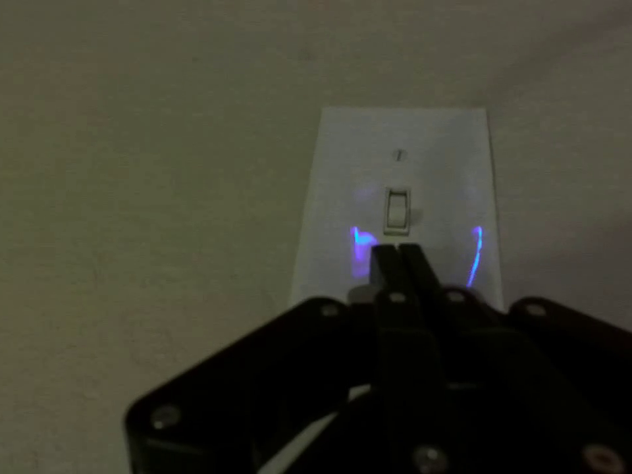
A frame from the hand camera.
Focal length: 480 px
The photo places the small toggle @ (398, 210) at a depth of 21.3 cm.
The direct distance between the small toggle @ (398, 210) and the surface at (481, 260) works out to 4.1 cm.
The surface at (218, 251) has a depth from the camera of 21.5 cm.
For the surface at (481, 260) versus the surface at (381, 149), closer to the camera is the surface at (481, 260).
The depth of the surface at (91, 222) is 23.1 cm.
Relative to the camera, the surface at (260, 315) sits at a depth of 19.6 cm.
From the viewpoint of this photo, the surface at (427, 233) is 20.6 cm away.
A string stretched from the surface at (162, 440) to the surface at (218, 251) would measure 13.9 cm.
